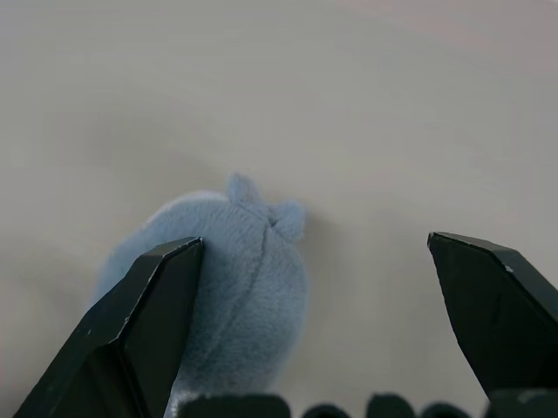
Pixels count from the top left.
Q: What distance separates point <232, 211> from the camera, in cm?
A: 10.1
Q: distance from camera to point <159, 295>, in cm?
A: 6.9
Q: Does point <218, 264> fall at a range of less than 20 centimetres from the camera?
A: yes
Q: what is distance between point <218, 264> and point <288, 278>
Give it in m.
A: 0.021
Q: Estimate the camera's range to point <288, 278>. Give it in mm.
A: 100
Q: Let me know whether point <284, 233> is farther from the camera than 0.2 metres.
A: no
